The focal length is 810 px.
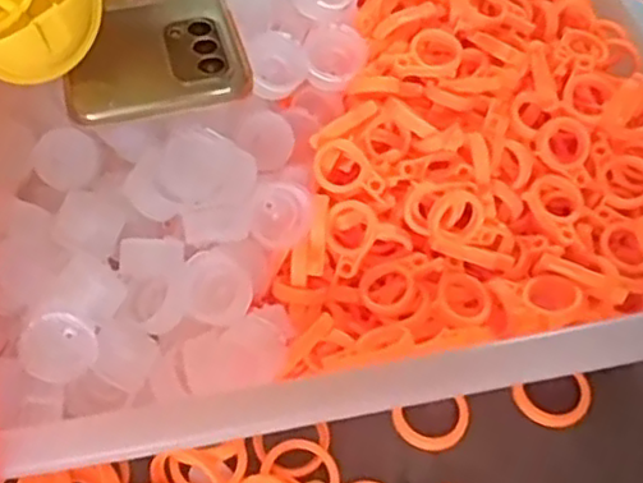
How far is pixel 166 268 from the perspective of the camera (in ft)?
1.084

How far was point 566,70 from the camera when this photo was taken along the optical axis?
0.385 metres

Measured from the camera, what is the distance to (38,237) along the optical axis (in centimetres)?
31.5

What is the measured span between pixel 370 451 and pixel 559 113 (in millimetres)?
178

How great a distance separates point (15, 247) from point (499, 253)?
0.206 meters

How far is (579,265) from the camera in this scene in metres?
0.359

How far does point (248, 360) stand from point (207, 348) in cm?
1.7

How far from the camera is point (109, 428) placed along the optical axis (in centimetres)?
29.7

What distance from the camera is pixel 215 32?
34.2cm

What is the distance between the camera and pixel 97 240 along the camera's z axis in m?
0.330

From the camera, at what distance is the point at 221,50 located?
1.093 ft

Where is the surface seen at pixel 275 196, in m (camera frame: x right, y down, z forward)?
(-0.021, -0.020, 0.356)

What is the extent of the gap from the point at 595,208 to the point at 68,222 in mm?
233

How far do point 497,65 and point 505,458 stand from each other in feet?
0.587

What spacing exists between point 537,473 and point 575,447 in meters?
0.022

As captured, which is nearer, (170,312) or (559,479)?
(170,312)

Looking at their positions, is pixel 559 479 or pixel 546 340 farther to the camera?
pixel 559 479

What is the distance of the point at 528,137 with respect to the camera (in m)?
0.382

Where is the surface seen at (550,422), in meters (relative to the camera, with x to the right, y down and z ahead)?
(0.105, 0.083, 0.397)

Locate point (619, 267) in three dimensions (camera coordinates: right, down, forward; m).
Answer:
(0.127, 0.010, 0.368)
